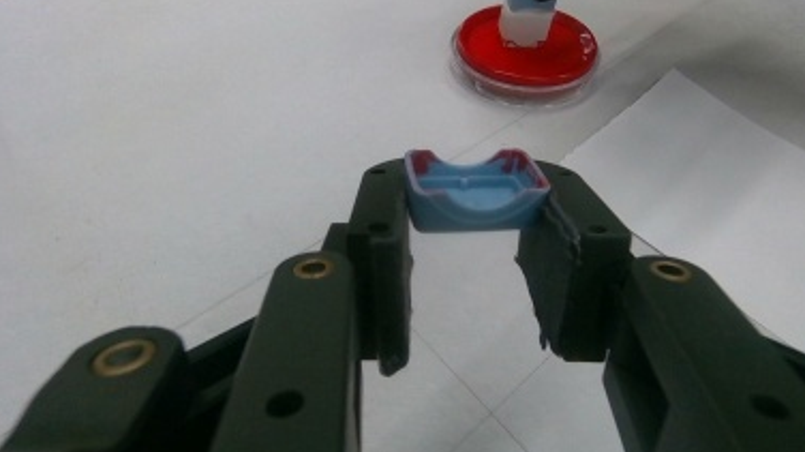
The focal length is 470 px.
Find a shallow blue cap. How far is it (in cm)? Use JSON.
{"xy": [474, 189], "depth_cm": 10.4}
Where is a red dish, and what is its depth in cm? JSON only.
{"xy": [527, 54], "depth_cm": 24.7}
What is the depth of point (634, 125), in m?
0.23
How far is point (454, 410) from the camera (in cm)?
14.8
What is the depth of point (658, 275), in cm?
7.8
